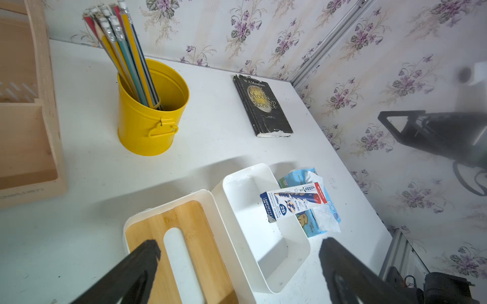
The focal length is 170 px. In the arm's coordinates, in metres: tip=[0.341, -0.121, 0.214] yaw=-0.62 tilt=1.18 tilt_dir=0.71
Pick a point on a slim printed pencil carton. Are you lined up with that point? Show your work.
Slim printed pencil carton: pixel (295, 201)
Spot straight below the gripper: (168, 271)
Offset right in the image ~ 0.196 m
Offset up in the image ~ 0.106 m
Image right, in the arm's axes = (cos(yaw), sin(yaw)) = (cos(-0.62), sin(-0.62)) = (0.814, -0.581)
Image up, in the arm's axes = (-sin(yaw), cos(yaw)) = (0.581, 0.814)
Move = offset right * image right + offset up * image up = 0.196 * (0.814, -0.581) + 0.106 * (0.581, 0.814) = (0.221, -0.028) m
Goal = tip + move = (0.341, -0.121) + (0.221, -0.028) = (0.562, -0.149) m
Length of the move = sqrt(0.221**2 + (-0.028)**2) = 0.223 m
Lined up (within 0.02 m)? 0.223 >= 0.02, so no
